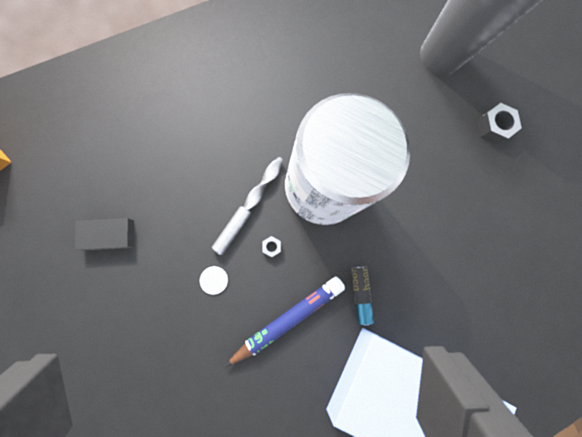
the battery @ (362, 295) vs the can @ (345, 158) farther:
the battery
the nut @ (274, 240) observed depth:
0.286 meters
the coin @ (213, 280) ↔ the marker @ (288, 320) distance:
0.075 meters
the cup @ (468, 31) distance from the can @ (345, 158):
0.182 meters
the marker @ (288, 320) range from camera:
0.273 meters
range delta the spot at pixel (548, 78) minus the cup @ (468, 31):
0.077 meters
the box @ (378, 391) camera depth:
0.254 meters
